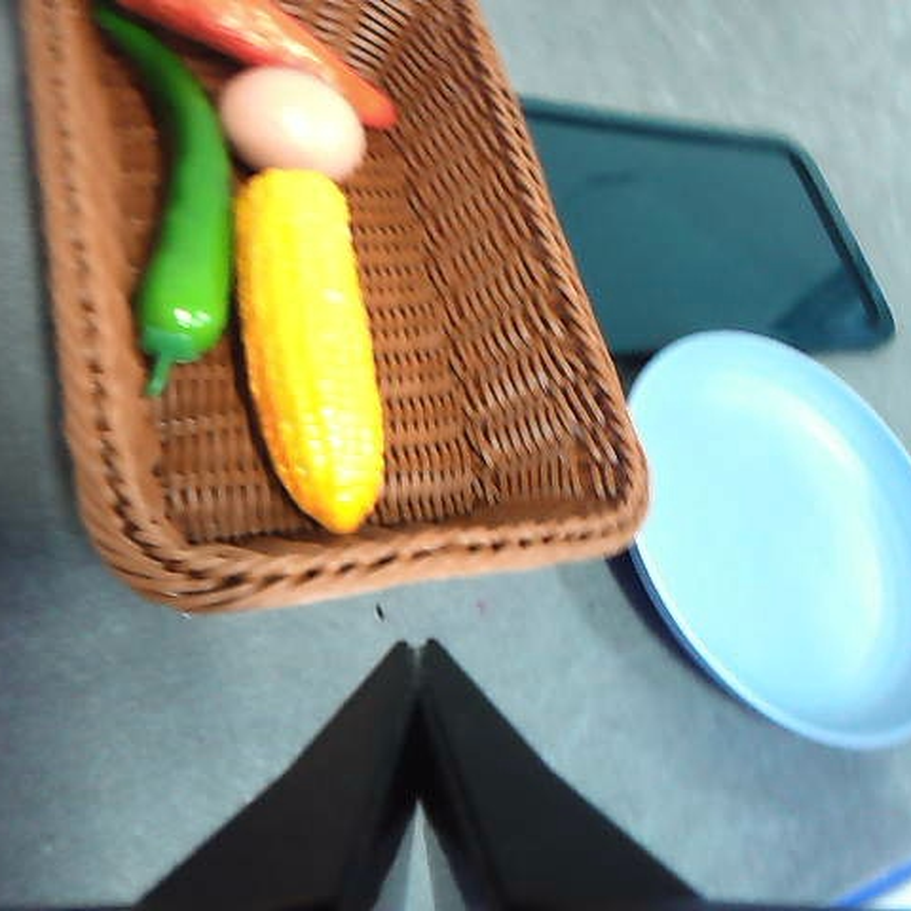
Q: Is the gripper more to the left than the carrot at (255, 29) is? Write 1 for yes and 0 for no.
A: 0
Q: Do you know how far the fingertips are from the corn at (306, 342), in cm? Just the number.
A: 18
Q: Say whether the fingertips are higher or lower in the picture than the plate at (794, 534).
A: lower
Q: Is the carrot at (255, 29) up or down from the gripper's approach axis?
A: up
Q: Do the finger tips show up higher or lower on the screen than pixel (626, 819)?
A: higher
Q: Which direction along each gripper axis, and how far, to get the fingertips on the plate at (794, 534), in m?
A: right by 0.18 / down by 0.12 / forward by 0.28
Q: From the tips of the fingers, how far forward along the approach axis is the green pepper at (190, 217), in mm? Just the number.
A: 211
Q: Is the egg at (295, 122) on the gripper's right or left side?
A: left
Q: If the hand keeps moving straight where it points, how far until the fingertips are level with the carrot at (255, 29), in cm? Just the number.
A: 28
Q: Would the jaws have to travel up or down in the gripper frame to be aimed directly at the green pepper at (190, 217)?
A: up
